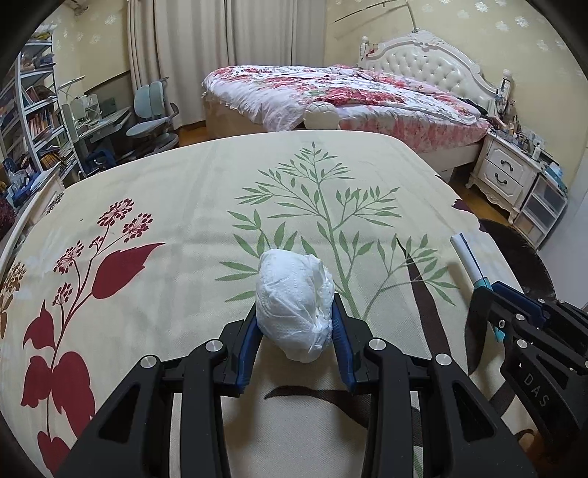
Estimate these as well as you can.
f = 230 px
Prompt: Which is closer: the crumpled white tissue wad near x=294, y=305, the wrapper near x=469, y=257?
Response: crumpled white tissue wad

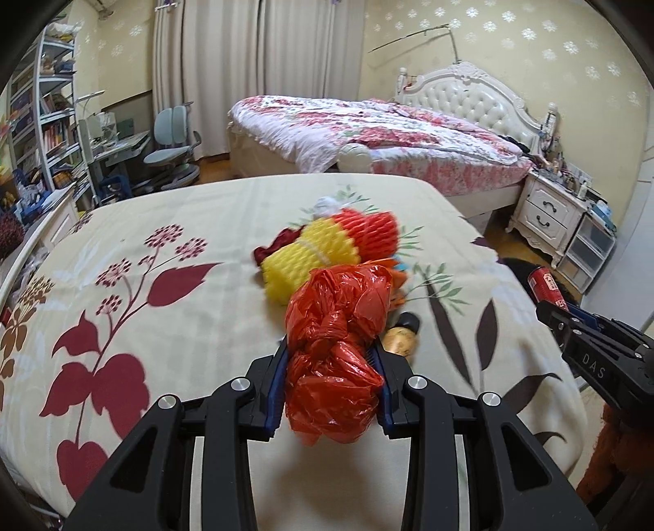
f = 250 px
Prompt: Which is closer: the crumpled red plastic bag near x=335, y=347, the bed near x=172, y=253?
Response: crumpled red plastic bag

